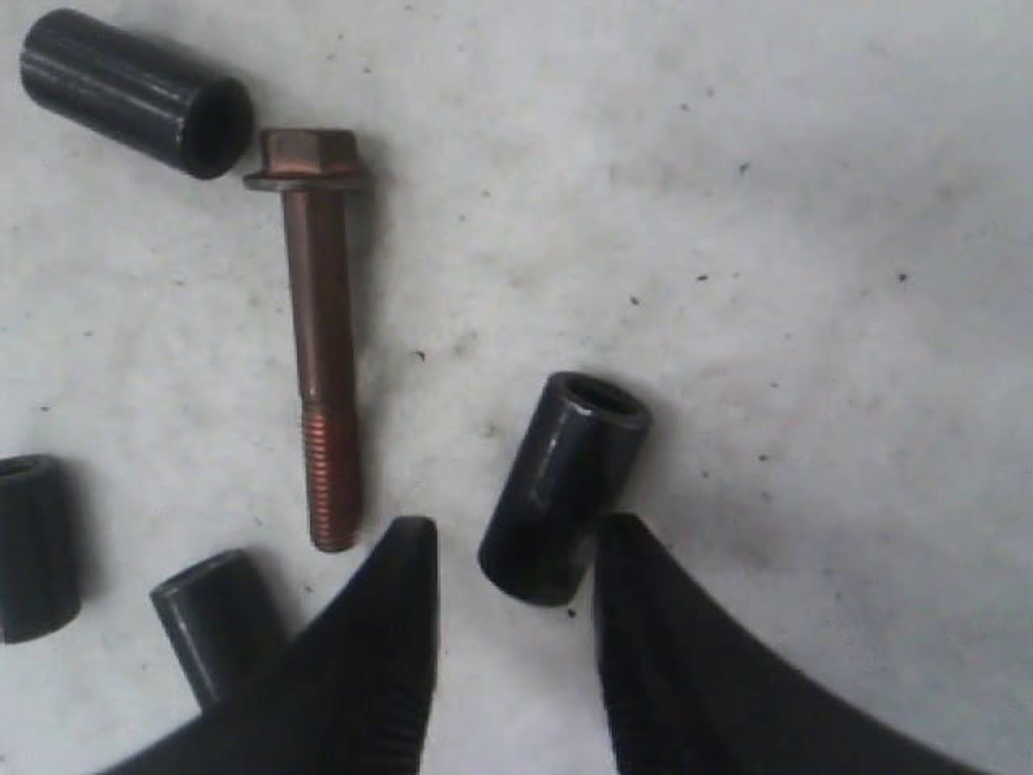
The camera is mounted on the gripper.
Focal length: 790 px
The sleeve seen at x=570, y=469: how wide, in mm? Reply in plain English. To fit around the sleeve seen at x=570, y=469, the fingers should spread 17 millimeters.
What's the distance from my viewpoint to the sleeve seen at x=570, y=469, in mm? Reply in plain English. The camera sees the sleeve seen at x=570, y=469 at a depth of 120 millimeters.
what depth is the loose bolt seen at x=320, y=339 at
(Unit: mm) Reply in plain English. Relative to the camera, the loose bolt seen at x=320, y=339 sits at a depth of 131 millimeters.
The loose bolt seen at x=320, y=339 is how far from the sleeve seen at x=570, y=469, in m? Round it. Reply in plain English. The loose bolt seen at x=320, y=339 lies at a distance from the sleeve seen at x=570, y=469 of about 0.05 meters.
